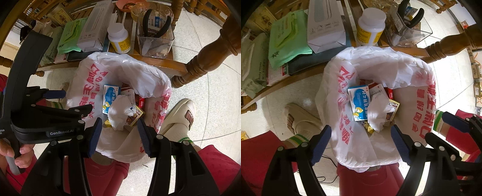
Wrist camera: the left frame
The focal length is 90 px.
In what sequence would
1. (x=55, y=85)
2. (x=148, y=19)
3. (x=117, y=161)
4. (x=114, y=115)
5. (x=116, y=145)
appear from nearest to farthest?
(x=148, y=19) < (x=116, y=145) < (x=114, y=115) < (x=117, y=161) < (x=55, y=85)

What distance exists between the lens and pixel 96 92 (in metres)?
0.299

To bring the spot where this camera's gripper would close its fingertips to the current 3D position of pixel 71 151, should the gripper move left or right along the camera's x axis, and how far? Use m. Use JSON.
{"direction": "left", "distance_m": 0.039}

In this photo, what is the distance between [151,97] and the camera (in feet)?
0.850

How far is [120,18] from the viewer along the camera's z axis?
0.870 ft

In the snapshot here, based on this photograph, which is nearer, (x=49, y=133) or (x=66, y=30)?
(x=49, y=133)

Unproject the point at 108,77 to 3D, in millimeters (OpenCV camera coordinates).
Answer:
(-41, -64, 304)

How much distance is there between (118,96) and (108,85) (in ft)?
0.190

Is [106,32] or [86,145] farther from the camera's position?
[106,32]

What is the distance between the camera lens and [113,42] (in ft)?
0.634

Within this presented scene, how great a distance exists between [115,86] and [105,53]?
0.134m

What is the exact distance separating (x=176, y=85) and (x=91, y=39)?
1.124 ft

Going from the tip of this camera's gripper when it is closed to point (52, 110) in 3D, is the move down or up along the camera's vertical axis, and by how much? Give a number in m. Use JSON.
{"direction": "up", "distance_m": 0.020}

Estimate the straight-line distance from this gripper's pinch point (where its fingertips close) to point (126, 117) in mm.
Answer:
174

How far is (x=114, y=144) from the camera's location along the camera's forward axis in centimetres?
22.1

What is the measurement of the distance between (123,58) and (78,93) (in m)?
0.145

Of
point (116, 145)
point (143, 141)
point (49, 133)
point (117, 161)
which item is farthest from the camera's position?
point (117, 161)

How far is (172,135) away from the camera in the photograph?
0.267 meters

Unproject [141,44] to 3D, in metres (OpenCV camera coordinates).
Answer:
(0.048, -0.120, 0.183)

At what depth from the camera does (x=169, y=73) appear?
248 millimetres

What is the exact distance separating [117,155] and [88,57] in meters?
0.243

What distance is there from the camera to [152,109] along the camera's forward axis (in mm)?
235

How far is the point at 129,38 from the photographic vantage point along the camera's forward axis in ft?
0.665

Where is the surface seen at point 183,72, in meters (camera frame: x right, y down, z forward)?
(0.178, -0.069, 0.215)

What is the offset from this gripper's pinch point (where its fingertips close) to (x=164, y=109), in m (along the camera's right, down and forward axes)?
(0.085, -0.012, 0.037)

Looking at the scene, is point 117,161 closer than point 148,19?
No

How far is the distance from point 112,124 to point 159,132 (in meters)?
0.190
